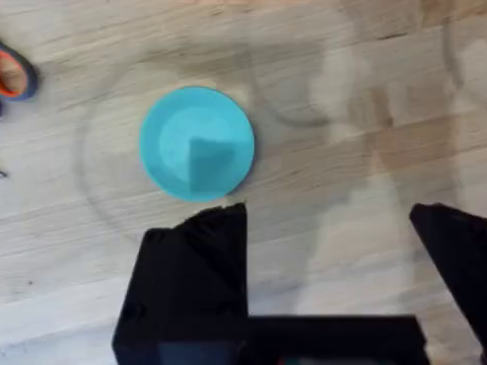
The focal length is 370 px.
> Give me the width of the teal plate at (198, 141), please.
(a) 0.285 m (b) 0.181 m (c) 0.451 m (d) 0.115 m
(d)
